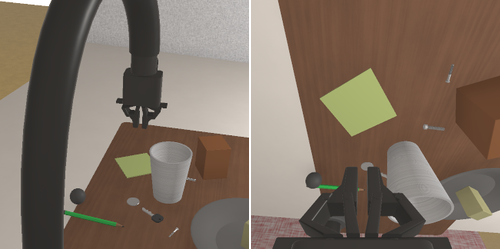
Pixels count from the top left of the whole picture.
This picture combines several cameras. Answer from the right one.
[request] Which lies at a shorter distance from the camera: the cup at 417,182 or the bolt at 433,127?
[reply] cup
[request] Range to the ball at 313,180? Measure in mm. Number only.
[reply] 270
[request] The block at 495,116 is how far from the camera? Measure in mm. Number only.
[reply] 150
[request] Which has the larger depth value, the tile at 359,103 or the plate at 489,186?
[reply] plate
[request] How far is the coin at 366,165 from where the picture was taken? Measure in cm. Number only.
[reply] 28.5
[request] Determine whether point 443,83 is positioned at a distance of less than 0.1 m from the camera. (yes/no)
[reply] no
